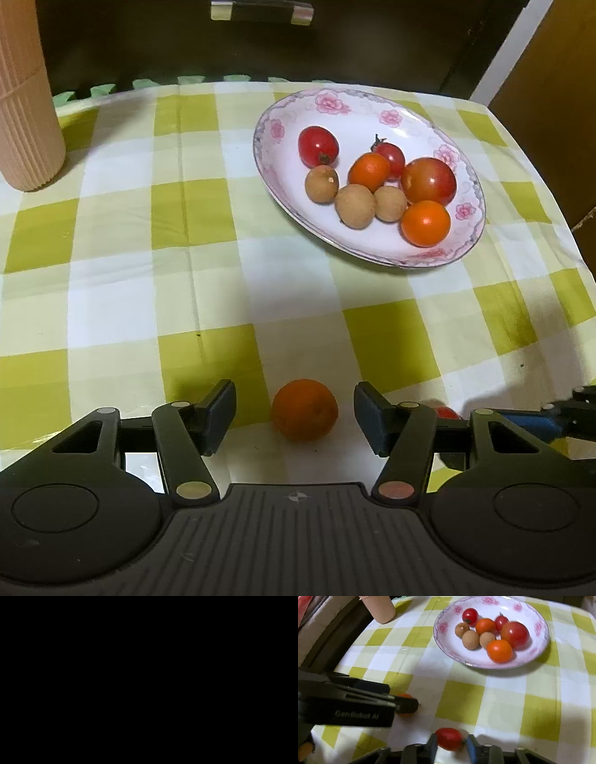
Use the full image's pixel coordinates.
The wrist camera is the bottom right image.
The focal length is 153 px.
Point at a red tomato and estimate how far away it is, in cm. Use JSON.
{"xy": [449, 739], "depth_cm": 13.8}
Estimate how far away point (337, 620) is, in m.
0.271
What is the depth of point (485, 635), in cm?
20.0
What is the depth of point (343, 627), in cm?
29.3
